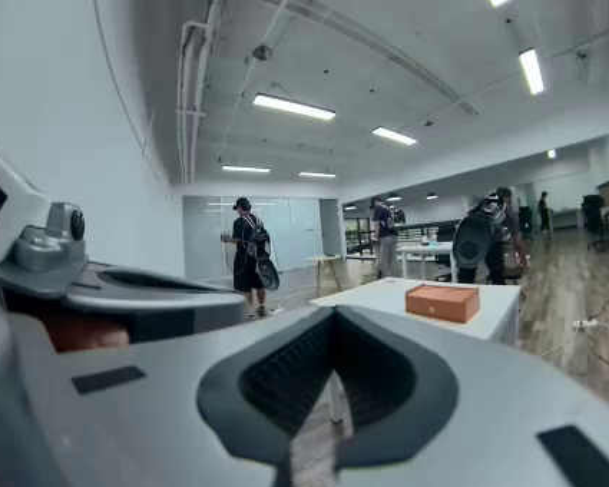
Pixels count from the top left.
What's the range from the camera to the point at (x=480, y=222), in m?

1.540 metres.

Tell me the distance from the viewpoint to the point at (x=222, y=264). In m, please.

5.785 metres.

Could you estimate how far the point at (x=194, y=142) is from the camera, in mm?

3273 millimetres.

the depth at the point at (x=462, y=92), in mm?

2780 millimetres.

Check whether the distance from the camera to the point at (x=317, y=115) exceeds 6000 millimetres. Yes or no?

No.

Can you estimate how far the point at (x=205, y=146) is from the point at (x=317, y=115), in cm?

373.4 centimetres.

